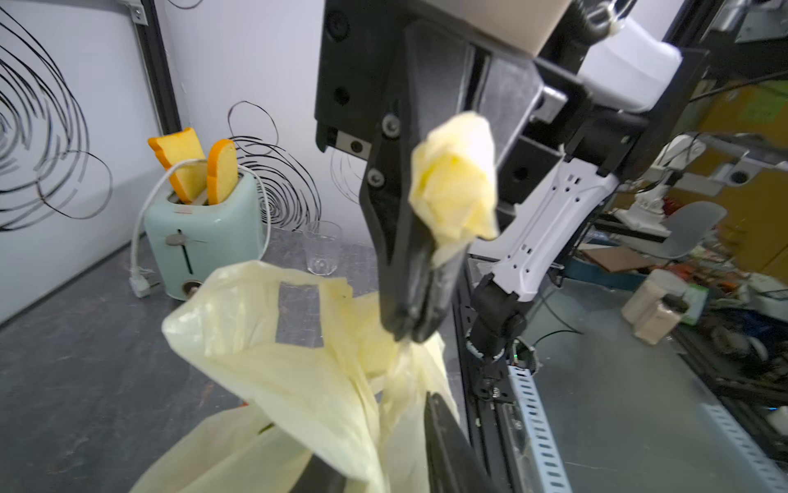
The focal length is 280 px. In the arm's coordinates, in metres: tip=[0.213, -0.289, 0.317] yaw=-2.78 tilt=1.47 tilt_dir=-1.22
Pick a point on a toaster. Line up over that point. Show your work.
Toaster: at (200, 238)
Going straight down, the gripper lands at: (391, 405)
Error right in the picture ≈ -0.271 m
Error up in the picture ≈ 0.313 m
Picture right, in the arm's axes = (cos(yaw), sin(yaw)) = (cos(-2.78), sin(-2.78)) = (-0.935, -0.354)
Picture up, in the arm's axes = (-sin(yaw), cos(yaw)) = (0.354, -0.935)
Move = error right · picture right + error up · picture up = -0.271 · (-0.935, -0.354) + 0.313 · (0.354, -0.935) = (0.364, -0.197) m
Goal = tip + move = (0.213, -0.289) + (0.364, -0.197) = (0.577, -0.486) m
Length of the move = √(0.364² + (-0.197)²) = 0.414 m
Already lined up (within 0.02 m)? 0.414 ≥ 0.02, so no
